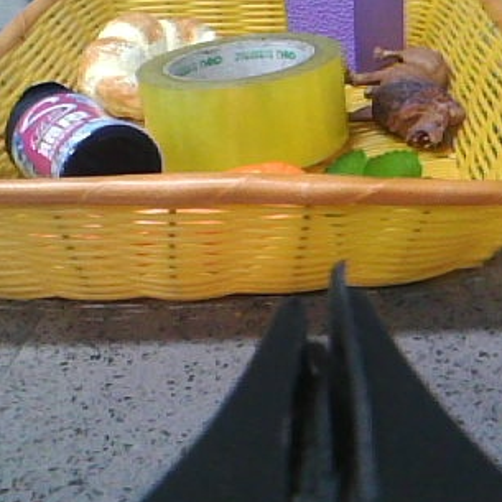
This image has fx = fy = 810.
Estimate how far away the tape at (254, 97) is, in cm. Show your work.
Real size: about 10.2 cm
Opposite edges: (145, 107), (344, 96)
Apparent size = sqrt((344 - 145)^2 + (107 - 96)^2) = 199 px
Depth = focal length * real size / apparent size = 810 * 10.2 / 199 = 41.5 cm
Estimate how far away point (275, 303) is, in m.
0.314
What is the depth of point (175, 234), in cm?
27.4
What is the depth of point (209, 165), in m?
0.401
